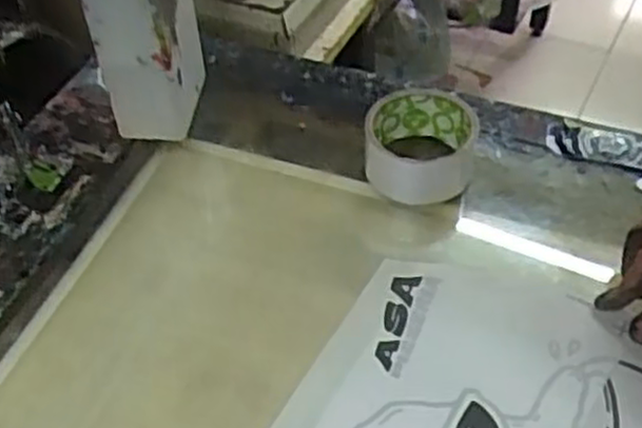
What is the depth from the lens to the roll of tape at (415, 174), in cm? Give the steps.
Opposite edges: (420, 87), (420, 206)
True size across the line of sight ≈ 9.6 cm
Apparent size = 206 - 87 = 119 px
Focal length ≈ 770 px
Distance from the camera = focal length * true size / apparent size = 770 * 9.6 / 119 = 62.1 cm
